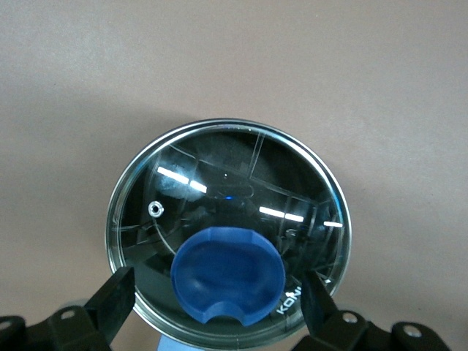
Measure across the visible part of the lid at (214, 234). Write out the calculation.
Real size ≈ 17.1 cm
Edge pixels: (106, 234), (350, 234)
Apparent size = 350 − 106 = 244 px
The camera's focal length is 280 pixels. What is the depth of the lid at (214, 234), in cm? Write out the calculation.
Depth = focal length × real size / apparent size = 280 × 17.1 / 244 = 19.6 cm
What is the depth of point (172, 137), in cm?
18.7
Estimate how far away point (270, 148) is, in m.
0.20
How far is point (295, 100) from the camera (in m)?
0.26
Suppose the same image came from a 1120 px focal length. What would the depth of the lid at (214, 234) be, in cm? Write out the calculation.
Depth = focal length × real size / apparent size = 1120 × 17.1 / 244 = 78.5 cm
